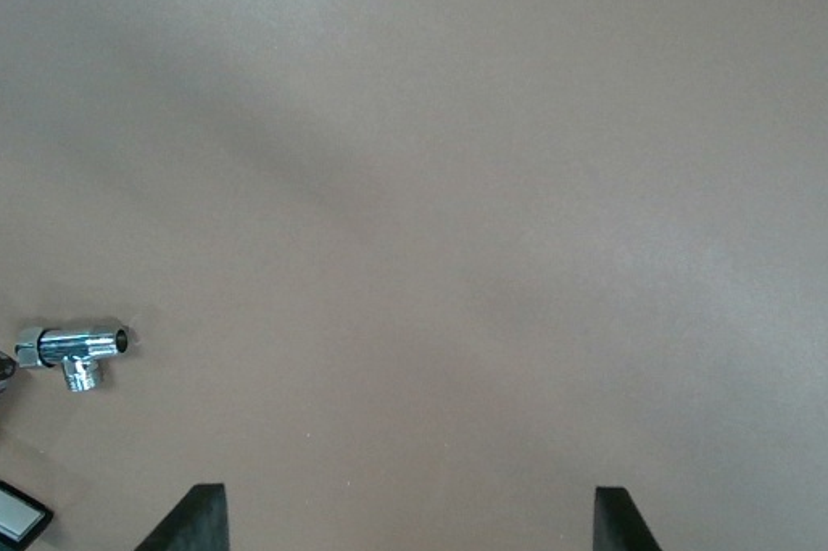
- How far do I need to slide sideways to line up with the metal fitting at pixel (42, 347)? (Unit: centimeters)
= 22.9 to the left
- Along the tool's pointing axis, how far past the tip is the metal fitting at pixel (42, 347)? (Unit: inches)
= 7.9
